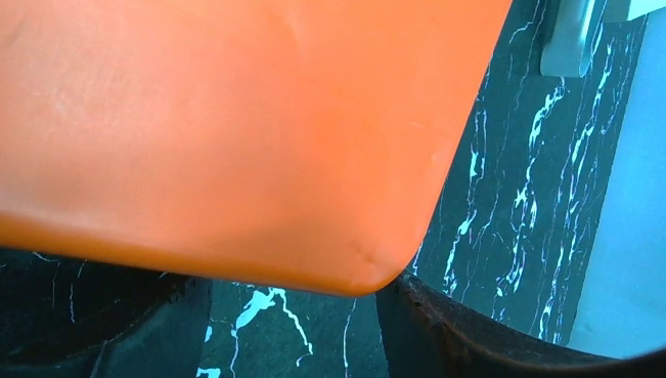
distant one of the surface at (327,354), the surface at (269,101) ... the surface at (327,354)
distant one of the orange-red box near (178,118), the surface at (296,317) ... the surface at (296,317)
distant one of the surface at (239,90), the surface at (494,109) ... the surface at (494,109)
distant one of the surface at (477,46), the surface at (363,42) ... the surface at (477,46)
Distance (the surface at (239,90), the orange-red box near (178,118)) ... 1.1 cm
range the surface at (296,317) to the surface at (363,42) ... 13.1 cm
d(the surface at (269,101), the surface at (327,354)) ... 16.2 cm
